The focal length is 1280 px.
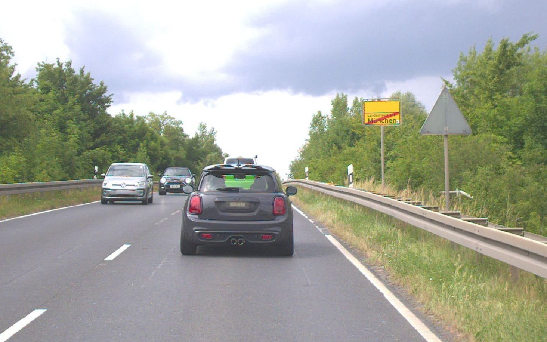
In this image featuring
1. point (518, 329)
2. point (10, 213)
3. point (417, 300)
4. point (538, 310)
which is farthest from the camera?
point (10, 213)

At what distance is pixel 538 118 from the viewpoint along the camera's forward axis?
3508 cm

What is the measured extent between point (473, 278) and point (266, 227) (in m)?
5.30

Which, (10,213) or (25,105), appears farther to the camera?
(25,105)

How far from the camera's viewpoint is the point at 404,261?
17.1 m

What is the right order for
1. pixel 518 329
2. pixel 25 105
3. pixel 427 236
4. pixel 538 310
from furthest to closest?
pixel 25 105 → pixel 427 236 → pixel 538 310 → pixel 518 329

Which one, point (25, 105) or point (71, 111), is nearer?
point (25, 105)

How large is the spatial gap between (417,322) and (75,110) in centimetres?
6786

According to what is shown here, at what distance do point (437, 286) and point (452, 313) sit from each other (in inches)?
75.1

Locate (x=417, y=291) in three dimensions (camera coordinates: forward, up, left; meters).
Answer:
(14.56, -1.36, -1.64)

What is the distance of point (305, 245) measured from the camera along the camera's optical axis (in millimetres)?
22143

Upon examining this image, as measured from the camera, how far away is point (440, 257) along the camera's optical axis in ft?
54.8

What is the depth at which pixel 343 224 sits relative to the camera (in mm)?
27425

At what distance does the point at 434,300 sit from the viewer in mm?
13384

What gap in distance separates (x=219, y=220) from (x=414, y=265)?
152 inches

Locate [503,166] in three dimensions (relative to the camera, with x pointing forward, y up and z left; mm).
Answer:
(27134, 89, -4857)

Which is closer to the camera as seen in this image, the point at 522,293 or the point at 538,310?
the point at 538,310

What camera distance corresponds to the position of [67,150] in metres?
64.6

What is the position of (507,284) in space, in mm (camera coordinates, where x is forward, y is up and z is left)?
(13571, -1190, -2473)

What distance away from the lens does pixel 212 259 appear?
63.2 ft

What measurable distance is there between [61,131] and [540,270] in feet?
184

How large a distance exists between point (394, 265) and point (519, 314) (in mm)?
6649

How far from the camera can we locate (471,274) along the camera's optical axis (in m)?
14.6
